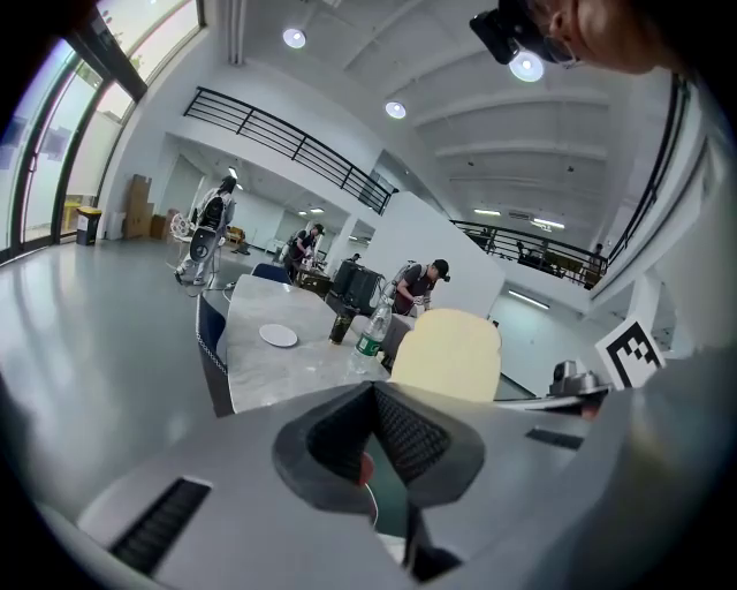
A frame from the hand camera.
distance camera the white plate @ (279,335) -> 2.1 feet
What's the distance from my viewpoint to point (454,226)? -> 10.6 feet
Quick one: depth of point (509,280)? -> 12.4 feet
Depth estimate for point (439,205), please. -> 21.1 feet
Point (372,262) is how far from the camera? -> 15.4 feet
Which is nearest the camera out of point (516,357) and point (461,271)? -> point (461,271)
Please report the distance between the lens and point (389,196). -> 16.4 feet
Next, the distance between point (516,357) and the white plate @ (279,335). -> 20.3 feet
